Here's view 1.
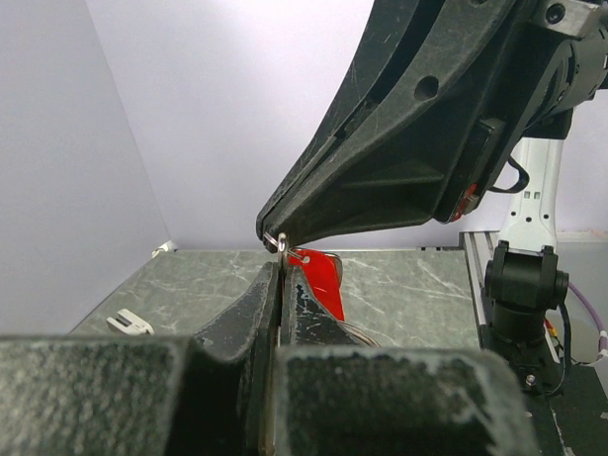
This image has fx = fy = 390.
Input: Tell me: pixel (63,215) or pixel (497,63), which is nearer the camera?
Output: pixel (497,63)
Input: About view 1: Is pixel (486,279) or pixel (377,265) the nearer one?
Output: pixel (486,279)
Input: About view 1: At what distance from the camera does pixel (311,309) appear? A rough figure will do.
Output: around 10 centimeters
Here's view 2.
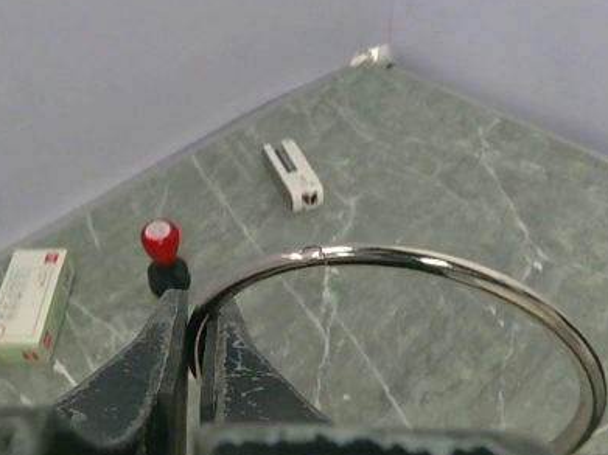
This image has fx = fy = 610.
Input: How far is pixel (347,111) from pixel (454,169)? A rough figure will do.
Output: around 17 centimeters
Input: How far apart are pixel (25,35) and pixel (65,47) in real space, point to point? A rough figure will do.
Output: around 4 centimeters
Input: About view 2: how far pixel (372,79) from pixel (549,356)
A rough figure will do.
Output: around 47 centimeters
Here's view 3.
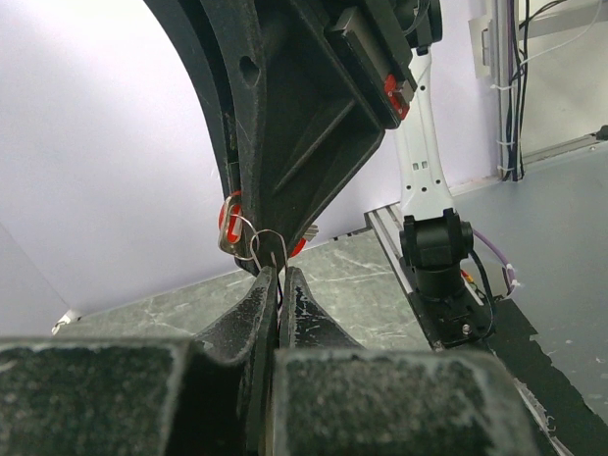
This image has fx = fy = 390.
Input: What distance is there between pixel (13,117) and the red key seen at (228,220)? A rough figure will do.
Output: around 74 centimeters
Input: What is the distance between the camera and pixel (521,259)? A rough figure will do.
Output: around 58 centimeters
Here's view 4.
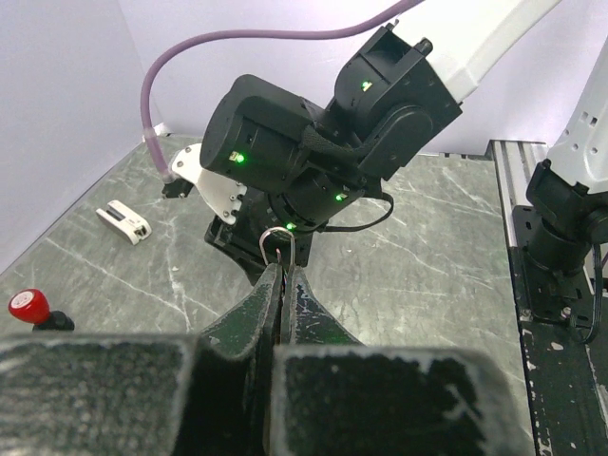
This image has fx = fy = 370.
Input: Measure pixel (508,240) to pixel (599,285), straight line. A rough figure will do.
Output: around 11 centimeters
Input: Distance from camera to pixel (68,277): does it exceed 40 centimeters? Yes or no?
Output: yes
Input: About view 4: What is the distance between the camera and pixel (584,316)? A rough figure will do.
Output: around 42 centimeters
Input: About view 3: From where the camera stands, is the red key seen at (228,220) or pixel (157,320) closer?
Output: the red key seen at (228,220)
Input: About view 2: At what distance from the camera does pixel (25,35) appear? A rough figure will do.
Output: around 55 centimeters
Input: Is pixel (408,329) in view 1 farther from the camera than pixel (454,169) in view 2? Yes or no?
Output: no
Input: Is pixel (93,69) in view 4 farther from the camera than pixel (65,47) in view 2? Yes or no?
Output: yes
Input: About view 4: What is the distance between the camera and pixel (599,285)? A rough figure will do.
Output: around 44 centimeters
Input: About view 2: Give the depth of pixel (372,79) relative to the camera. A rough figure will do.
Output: around 87 centimeters
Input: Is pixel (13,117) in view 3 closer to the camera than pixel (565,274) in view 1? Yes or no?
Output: no
